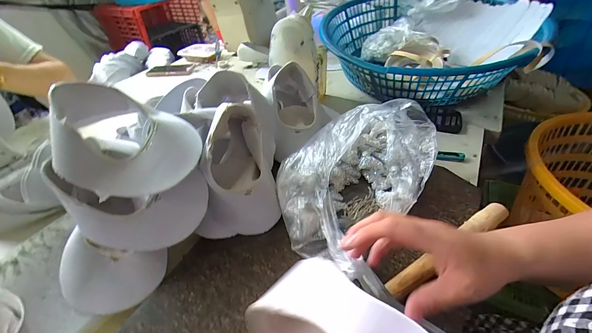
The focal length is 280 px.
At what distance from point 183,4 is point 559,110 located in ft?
7.418

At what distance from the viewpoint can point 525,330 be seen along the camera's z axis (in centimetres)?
40.5

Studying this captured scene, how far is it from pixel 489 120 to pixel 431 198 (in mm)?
318

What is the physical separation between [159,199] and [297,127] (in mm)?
258

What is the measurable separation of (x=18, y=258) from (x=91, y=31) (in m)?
1.738

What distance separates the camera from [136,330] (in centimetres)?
32.1

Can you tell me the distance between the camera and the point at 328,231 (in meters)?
0.349

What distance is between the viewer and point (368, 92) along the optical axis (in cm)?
69.4

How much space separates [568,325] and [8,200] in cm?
69.4

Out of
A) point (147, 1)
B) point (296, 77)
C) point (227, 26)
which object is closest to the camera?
point (296, 77)

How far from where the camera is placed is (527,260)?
0.255 m

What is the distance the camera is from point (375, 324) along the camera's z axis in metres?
0.169

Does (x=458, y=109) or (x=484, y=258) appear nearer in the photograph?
(x=484, y=258)

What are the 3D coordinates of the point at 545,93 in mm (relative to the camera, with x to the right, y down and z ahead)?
(1205, -352, 1346)

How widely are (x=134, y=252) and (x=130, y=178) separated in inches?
3.72

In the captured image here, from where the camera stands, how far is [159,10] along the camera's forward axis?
1.942m

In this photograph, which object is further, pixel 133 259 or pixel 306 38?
pixel 306 38

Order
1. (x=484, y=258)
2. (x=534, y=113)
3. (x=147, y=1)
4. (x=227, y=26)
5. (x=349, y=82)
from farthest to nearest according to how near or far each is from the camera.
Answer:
(x=147, y=1)
(x=534, y=113)
(x=227, y=26)
(x=349, y=82)
(x=484, y=258)

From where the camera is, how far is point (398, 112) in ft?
1.443

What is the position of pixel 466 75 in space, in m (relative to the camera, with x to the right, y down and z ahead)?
(0.328, -0.176, 0.538)

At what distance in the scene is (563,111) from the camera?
1.342 m

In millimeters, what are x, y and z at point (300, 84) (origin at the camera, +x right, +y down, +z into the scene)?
(9, -159, 538)

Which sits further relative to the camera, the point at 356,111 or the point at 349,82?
the point at 349,82
